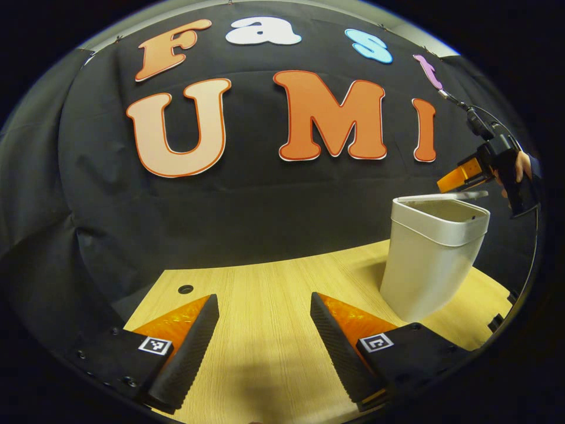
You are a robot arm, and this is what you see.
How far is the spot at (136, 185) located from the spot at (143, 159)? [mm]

91 millimetres.

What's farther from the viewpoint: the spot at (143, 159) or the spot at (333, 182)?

The spot at (333, 182).

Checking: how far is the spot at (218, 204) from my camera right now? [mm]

487 millimetres.

